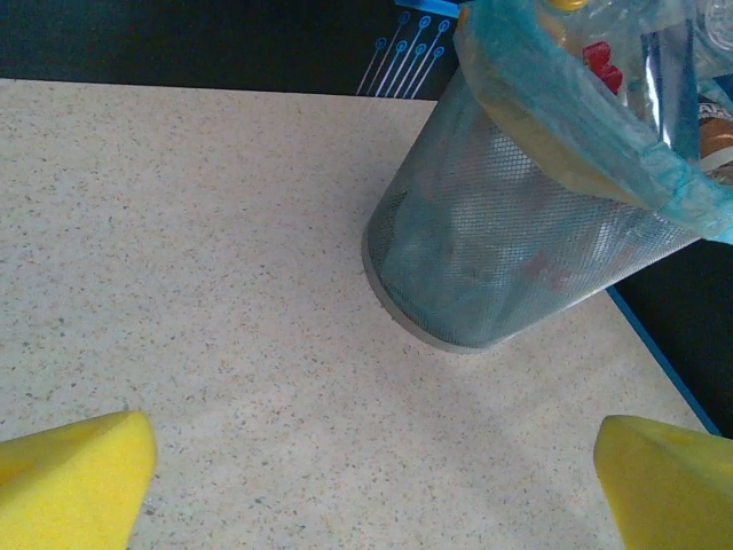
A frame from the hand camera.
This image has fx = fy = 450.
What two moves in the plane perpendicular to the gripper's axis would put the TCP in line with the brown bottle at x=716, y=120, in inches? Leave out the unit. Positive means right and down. [9.9, -1.0]
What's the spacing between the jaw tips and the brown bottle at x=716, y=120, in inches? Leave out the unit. 14.8
